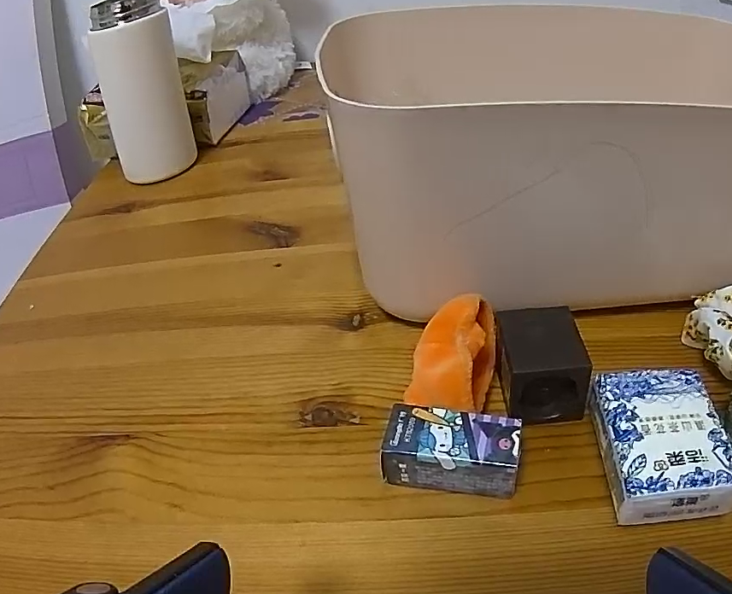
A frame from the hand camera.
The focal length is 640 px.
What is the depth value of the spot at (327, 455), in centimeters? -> 25.1 centimeters
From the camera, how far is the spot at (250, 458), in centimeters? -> 25.4 centimeters
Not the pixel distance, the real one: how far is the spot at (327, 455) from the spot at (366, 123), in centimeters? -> 13.1 centimeters
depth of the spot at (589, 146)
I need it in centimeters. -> 23.2 centimeters
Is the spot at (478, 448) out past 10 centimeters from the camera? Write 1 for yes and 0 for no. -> 1
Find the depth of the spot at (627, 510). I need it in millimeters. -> 198 millimeters
